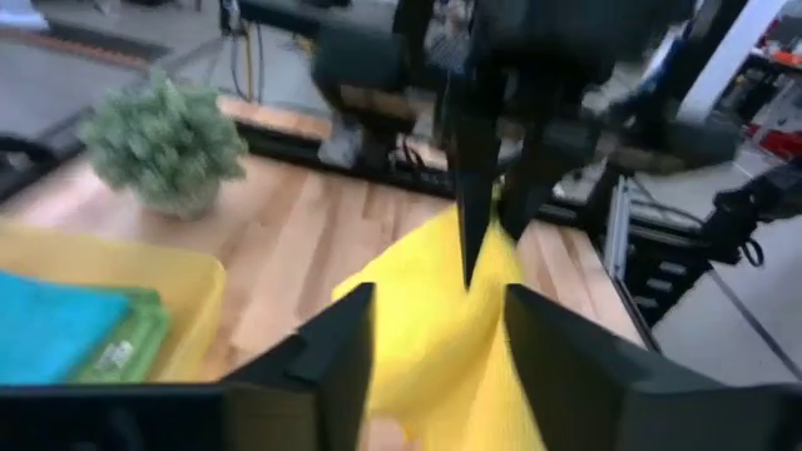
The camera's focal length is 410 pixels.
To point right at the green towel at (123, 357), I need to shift 22.2cm left and 13.8cm down.
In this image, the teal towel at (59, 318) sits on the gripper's left.
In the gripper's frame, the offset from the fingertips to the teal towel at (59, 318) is 26.8cm left, 10.9cm down and 16.1cm forward.
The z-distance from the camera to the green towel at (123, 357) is 30.2cm.
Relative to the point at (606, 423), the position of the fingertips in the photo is higher.
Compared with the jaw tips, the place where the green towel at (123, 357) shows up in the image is lower.
